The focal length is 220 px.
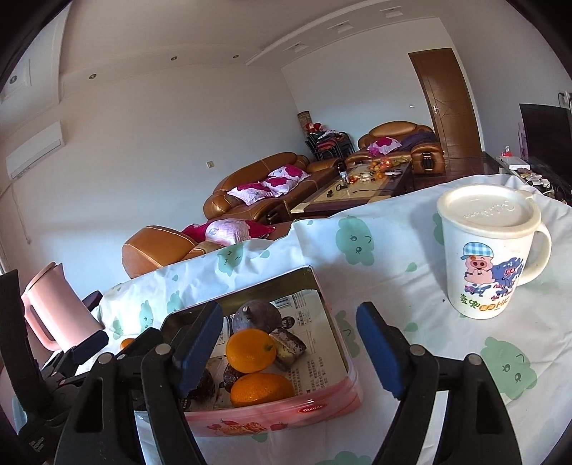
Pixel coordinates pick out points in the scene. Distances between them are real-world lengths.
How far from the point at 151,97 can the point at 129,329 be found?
3.026 meters

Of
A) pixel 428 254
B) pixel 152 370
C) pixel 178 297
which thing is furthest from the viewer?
pixel 178 297

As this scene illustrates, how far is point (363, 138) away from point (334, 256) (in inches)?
153.71

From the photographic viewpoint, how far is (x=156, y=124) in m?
2.071

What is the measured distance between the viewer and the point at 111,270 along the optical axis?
1775mm

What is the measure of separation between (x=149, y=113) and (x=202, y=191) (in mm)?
1325

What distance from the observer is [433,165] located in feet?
7.970

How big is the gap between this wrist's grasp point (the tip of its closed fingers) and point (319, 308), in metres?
0.118

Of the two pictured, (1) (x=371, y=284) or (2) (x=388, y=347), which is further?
(1) (x=371, y=284)

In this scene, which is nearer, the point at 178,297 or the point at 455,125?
the point at 178,297

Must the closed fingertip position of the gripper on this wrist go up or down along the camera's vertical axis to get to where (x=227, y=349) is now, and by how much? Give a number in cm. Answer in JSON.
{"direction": "down", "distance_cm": 4.1}

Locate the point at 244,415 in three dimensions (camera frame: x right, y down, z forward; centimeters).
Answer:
(-2.9, 10.9, 10.9)

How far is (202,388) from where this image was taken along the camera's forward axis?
0.549 ft

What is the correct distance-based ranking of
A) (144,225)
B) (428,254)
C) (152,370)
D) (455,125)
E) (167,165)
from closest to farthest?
(152,370) < (428,254) < (144,225) < (167,165) < (455,125)

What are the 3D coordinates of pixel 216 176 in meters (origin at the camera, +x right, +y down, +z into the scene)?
(-0.983, -0.964, 2.795)

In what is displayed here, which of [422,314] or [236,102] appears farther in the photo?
[236,102]

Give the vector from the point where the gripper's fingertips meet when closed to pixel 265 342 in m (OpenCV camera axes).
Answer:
(-0.017, 0.033, 0.018)

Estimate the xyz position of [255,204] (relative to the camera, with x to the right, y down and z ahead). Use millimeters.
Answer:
(-345, -446, 2269)

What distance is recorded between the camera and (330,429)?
0.116m

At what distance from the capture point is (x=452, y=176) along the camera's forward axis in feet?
7.647

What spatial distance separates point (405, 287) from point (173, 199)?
8.812 ft

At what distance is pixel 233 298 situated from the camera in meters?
0.251

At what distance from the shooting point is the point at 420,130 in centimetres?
272.9

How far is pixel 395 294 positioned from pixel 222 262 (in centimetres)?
23.0

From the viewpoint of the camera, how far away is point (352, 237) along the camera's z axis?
25.8 centimetres

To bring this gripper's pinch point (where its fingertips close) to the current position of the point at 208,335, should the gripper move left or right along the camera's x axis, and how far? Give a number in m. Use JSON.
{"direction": "left", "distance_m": 0.038}

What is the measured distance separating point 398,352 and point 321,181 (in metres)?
2.992
